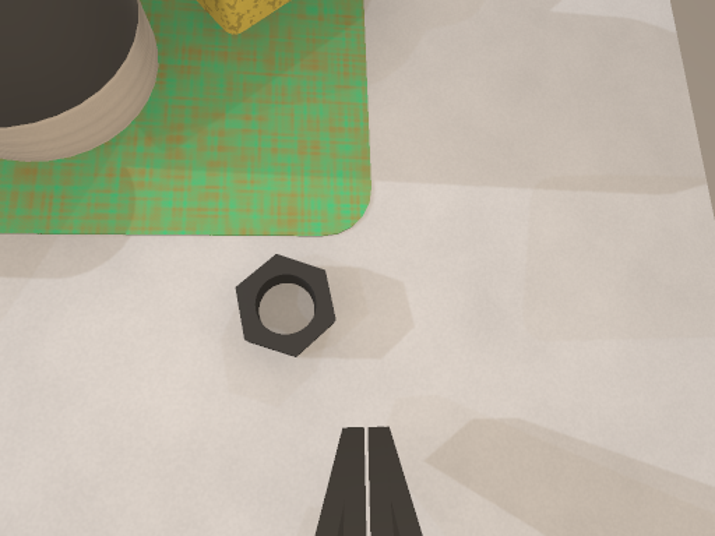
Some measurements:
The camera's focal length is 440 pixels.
1. If we only count the gripper's forward direction, how far is point (219, 378) from the fingertips?
0.6 inches
2. How far should you strafe to line up with the nut?
0.7 inches left
3. Looking at the wrist camera feed, what's the up/down separation between the nut and the gripper's pointing line?
1.0 inches up
4. aim check on point (415, 342), tolerance 1 inch
yes
5. I want to touch point (622, 140). How should I move, in my own frame?
2.9 inches right / 1.9 inches up / 2.6 inches forward
6. hmm, point (219, 378)... left of my hand or right?
left
7. Let me know the depth of the nut.
3.8 inches
8. How far should the fingers shift up or down, in the wrist frame, to be in line with point (219, 378)?
0.2 inches up
